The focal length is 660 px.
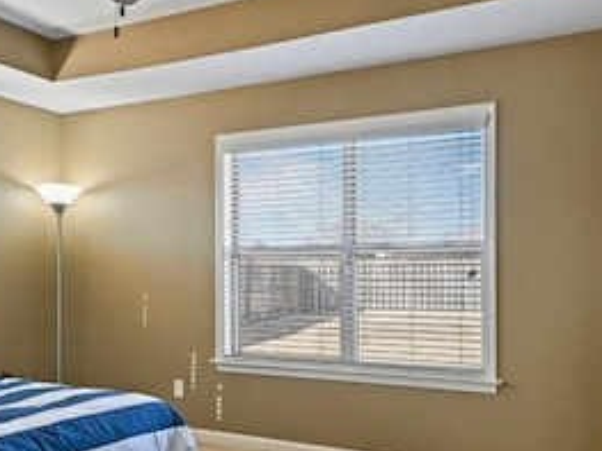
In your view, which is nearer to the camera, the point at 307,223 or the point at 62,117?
the point at 307,223

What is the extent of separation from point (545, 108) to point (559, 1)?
62 centimetres

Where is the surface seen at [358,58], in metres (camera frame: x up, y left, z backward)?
(0.97, -0.35, -4.02)

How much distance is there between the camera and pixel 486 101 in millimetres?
3766

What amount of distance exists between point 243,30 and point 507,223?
6.02ft

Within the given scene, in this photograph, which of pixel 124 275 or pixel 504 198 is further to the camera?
pixel 124 275

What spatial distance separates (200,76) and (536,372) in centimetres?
276

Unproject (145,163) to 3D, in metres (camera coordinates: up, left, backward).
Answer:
(0.43, 1.13, -5.01)

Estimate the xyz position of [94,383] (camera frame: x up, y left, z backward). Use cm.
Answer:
(-123, 157, -510)

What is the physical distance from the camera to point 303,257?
4382mm

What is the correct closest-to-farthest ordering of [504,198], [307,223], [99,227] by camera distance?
[504,198]
[307,223]
[99,227]

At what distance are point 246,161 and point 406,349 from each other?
5.60ft

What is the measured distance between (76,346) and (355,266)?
2441mm

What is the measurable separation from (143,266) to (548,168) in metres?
2.94

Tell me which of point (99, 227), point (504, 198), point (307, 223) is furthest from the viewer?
point (99, 227)

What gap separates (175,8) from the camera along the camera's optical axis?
13.5 ft

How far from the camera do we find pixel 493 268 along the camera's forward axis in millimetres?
3666

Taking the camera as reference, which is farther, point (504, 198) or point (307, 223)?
point (307, 223)

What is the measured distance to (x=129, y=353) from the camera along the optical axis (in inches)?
196

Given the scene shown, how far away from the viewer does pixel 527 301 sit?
357 centimetres

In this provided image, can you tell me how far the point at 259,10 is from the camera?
386 centimetres

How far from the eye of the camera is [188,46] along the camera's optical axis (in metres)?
4.09

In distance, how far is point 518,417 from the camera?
3.54m
